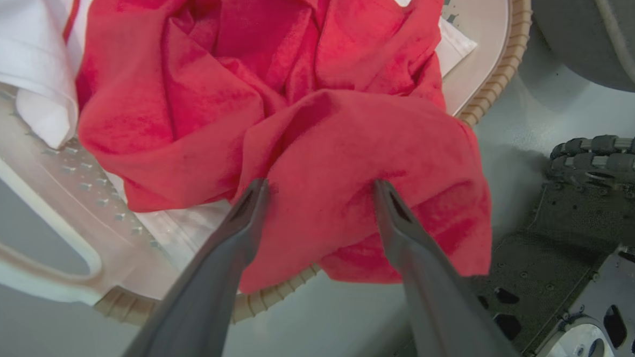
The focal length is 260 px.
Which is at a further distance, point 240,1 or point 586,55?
point 586,55

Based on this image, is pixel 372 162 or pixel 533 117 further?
pixel 533 117

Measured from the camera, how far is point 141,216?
6.24 inches

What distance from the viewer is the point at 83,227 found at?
0.125 metres

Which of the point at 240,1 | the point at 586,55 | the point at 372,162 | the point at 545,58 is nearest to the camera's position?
the point at 372,162

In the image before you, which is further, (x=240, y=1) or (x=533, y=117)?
(x=533, y=117)

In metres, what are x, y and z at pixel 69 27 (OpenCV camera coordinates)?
(-0.132, -0.080, 0.128)

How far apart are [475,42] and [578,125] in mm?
366

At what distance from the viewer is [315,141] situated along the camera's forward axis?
112 mm

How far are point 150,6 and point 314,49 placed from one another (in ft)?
0.294

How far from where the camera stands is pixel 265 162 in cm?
12.5

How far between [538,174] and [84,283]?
50.5 cm

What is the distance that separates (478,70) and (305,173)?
0.475ft

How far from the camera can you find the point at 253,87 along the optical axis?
0.469 feet

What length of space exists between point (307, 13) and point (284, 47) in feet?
0.075

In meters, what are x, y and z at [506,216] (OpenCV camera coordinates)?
(0.271, 0.055, 0.373)

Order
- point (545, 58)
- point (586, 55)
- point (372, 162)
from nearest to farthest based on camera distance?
point (372, 162) < point (586, 55) < point (545, 58)

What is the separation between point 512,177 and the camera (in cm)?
37.4

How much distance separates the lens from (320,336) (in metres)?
0.318

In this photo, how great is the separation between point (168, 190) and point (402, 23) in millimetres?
172

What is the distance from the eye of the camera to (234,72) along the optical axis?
0.472 ft

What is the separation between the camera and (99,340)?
259 millimetres

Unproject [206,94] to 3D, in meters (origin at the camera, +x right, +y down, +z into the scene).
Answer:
(-0.058, -0.044, 0.136)
